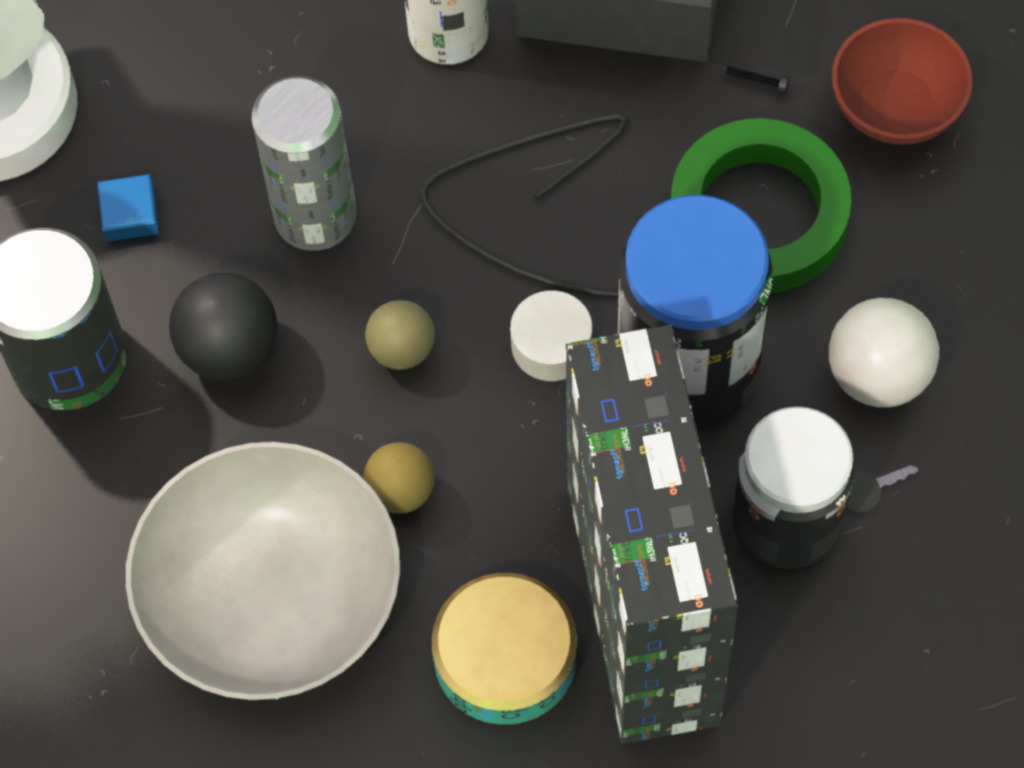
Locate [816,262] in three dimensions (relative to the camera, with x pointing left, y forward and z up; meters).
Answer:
(-0.190, 1.690, 0.076)

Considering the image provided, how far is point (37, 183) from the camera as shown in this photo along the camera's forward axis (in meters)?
1.752

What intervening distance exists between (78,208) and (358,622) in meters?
0.346

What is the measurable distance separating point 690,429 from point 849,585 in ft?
0.760

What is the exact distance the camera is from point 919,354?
1.622 metres

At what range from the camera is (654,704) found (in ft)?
5.010

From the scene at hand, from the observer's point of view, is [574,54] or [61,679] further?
[574,54]

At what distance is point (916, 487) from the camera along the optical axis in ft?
5.408

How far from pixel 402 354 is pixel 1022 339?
38.7 cm

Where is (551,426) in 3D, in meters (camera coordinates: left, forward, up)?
(-0.024, 1.671, -0.026)

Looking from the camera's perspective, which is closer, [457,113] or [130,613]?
[130,613]

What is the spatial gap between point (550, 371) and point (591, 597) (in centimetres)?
14.8

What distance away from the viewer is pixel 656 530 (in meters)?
1.418

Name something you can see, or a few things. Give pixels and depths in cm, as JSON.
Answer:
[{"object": "bolt", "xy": [760, 78], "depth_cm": 176.3}, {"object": "cylinder", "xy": [547, 333], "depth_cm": 167.0}]

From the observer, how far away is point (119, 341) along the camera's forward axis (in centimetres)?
166.7

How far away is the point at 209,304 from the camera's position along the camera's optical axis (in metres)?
1.638

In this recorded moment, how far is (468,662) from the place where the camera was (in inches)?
61.88

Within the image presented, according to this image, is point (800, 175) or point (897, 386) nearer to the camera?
point (897, 386)
